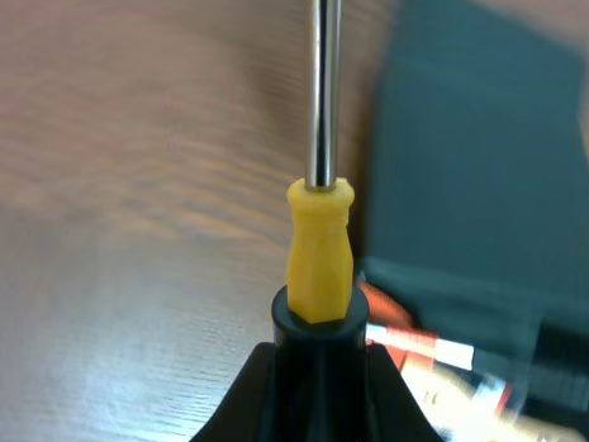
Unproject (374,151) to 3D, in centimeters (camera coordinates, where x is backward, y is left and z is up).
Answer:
(-30.6, -6.0, 5.2)

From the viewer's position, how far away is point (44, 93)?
28.0cm

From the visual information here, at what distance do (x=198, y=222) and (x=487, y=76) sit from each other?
0.861 ft

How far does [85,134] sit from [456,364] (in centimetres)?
29.4

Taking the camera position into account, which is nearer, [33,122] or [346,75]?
[33,122]

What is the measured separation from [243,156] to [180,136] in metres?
0.04

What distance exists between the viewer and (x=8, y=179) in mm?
275

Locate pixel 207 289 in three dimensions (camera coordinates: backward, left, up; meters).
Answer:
(-0.293, 0.060, -0.048)

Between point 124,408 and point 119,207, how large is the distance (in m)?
0.14

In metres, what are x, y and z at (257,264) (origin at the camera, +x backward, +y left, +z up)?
(-0.299, 0.026, -0.031)

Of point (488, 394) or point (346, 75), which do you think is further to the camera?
point (346, 75)

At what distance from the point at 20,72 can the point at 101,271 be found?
13.8 cm

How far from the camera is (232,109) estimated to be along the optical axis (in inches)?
11.78

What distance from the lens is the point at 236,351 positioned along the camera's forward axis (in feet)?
0.97

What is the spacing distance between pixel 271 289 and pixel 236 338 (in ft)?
0.14

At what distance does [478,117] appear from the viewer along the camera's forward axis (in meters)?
0.32

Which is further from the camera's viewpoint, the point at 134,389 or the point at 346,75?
the point at 346,75

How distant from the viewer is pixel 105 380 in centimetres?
28.1

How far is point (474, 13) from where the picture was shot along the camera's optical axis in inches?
13.08

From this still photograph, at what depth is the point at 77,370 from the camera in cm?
27.9

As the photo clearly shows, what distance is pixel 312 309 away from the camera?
2.76 inches
